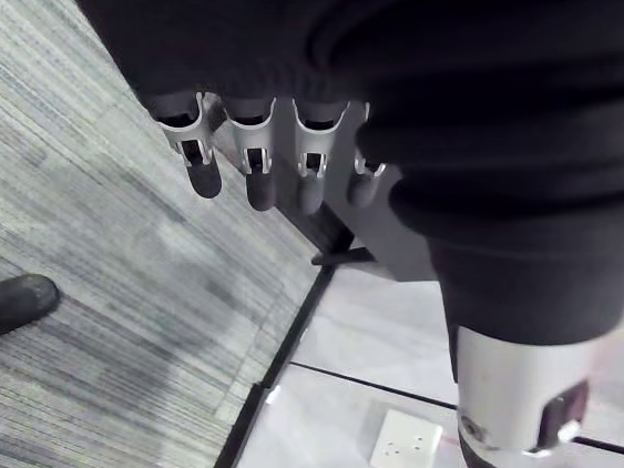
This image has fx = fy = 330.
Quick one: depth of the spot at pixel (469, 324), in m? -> 0.071 m
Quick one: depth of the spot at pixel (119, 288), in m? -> 0.601 m
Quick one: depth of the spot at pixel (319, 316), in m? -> 0.782 m
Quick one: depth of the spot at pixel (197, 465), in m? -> 0.644 m
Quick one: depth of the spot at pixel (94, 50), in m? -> 0.626 m
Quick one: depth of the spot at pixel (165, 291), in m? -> 0.649 m
